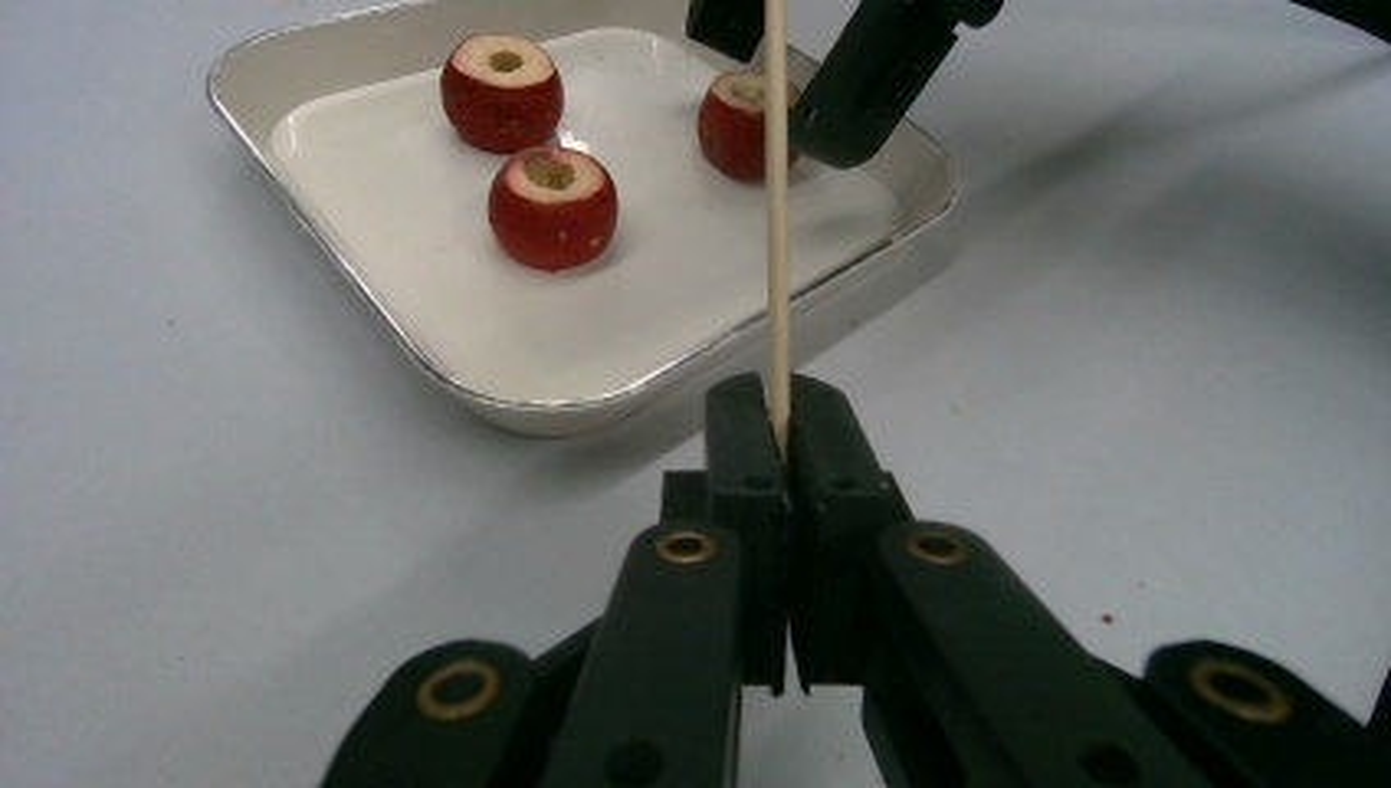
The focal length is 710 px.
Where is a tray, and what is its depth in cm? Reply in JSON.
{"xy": [559, 349], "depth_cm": 15.3}
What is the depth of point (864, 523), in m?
0.074
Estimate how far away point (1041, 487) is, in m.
0.150
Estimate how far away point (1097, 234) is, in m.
0.212
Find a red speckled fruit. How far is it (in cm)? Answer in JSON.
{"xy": [500, 77], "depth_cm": 17.9}
